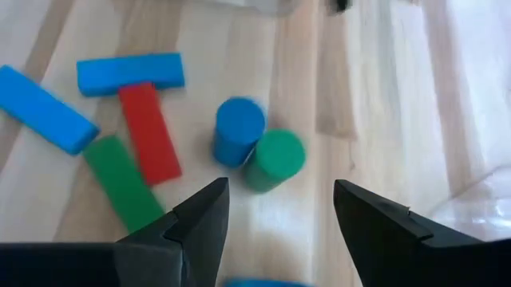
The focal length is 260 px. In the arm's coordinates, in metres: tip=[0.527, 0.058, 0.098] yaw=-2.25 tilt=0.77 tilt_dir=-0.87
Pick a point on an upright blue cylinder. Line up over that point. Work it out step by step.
Upright blue cylinder: at (238, 131)
Spot straight below the gripper: (254, 215)
Error right in the picture ~ -0.019 m
Error up in the picture ~ 0.039 m
Picture right, in the arm's axes = (cos(yaw), sin(yaw)) = (cos(-2.25), sin(-2.25)) = (-0.628, -0.778)
Picture up, in the arm's axes = (-sin(yaw), cos(yaw)) = (0.778, -0.628)
Move = error right * picture right + error up * picture up = -0.019 * (-0.628, -0.778) + 0.039 * (0.778, -0.628) = (0.042, -0.010) m
Goal = tip + move = (0.527, 0.058) + (0.042, -0.010) = (0.569, 0.048) m
Length of the move = sqrt(0.042**2 + (-0.010)**2) = 0.043 m
Lined up already (within 0.02 m)? 0.043 >= 0.02, so no
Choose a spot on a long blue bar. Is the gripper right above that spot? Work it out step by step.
Long blue bar: at (129, 72)
Spot straight below the gripper: (254, 215)
Error right in the picture ~ -0.100 m
Error up in the picture ~ 0.100 m
Picture right, in the arm's axes = (cos(yaw), sin(yaw)) = (cos(-2.25), sin(-2.25)) = (-0.628, -0.778)
Picture up, in the arm's axes = (-sin(yaw), cos(yaw)) = (0.778, -0.628)
Move = error right * picture right + error up * picture up = -0.100 * (-0.628, -0.778) + 0.100 * (0.778, -0.628) = (0.141, 0.015) m
Goal = tip + move = (0.527, 0.058) + (0.141, 0.015) = (0.668, 0.073) m
Length of the move = sqrt(0.141**2 + 0.015**2) = 0.142 m
Lined up (within 0.02 m)? 0.142 >= 0.02, so no
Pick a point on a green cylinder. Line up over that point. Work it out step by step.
Green cylinder: at (275, 160)
Spot straight below the gripper: (254, 215)
Error right in the picture ~ 0.002 m
Error up in the picture ~ 0.022 m
Picture right, in the arm's axes = (cos(yaw), sin(yaw)) = (cos(-2.25), sin(-2.25)) = (-0.628, -0.778)
Picture up, in the arm's axes = (-sin(yaw), cos(yaw)) = (0.778, -0.628)
Move = error right * picture right + error up * picture up = 0.002 * (-0.628, -0.778) + 0.022 * (0.778, -0.628) = (0.016, -0.015) m
Goal = tip + move = (0.527, 0.058) + (0.016, -0.015) = (0.543, 0.043) m
Length of the move = sqrt(0.016**2 + (-0.015)**2) = 0.022 m
Lined up already (within 0.02 m)? 0.022 >= 0.02, so no
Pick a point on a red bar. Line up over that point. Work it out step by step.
Red bar: at (149, 131)
Spot straight below the gripper: (254, 215)
Error right in the picture ~ -0.080 m
Error up in the picture ~ 0.054 m
Picture right, in the arm's axes = (cos(yaw), sin(yaw)) = (cos(-2.25), sin(-2.25)) = (-0.628, -0.778)
Picture up, in the arm's axes = (-sin(yaw), cos(yaw)) = (0.778, -0.628)
Move = error right * picture right + error up * picture up = -0.080 * (-0.628, -0.778) + 0.054 * (0.778, -0.628) = (0.092, 0.028) m
Goal = tip + move = (0.527, 0.058) + (0.092, 0.028) = (0.619, 0.086) m
Length of the move = sqrt(0.092**2 + 0.028**2) = 0.096 m
Lined up already (within 0.02 m)? 0.096 >= 0.02, so no
